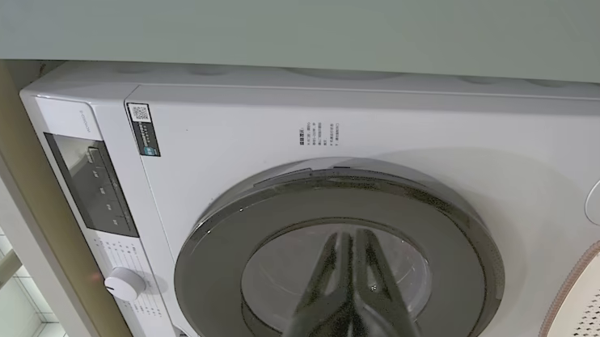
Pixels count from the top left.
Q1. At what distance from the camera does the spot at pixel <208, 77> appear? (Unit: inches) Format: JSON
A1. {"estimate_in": 19.0}

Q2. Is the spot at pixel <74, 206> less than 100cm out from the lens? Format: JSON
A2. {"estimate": true}

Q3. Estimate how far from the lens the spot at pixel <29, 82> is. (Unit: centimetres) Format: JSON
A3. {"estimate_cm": 53.7}

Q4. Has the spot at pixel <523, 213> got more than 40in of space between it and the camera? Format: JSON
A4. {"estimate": false}

